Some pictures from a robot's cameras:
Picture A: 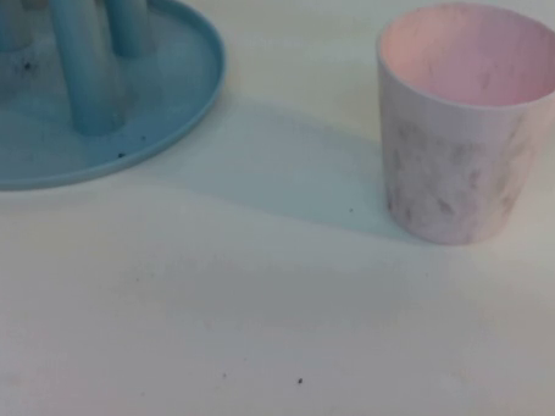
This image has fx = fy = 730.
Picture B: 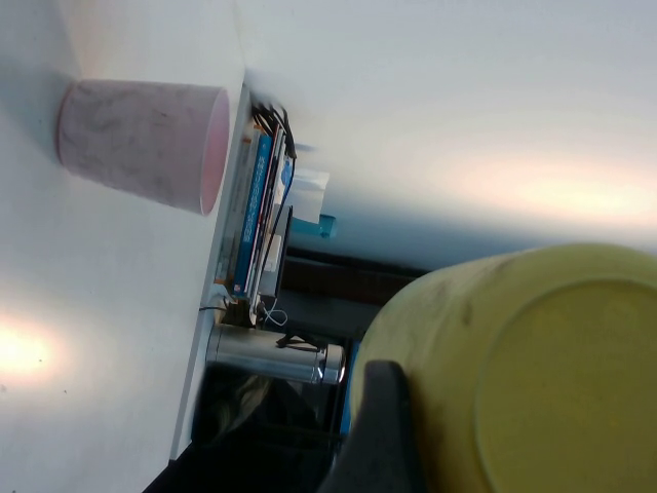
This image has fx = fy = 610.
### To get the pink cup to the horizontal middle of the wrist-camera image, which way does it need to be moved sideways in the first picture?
left

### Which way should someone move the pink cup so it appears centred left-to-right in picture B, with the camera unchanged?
right

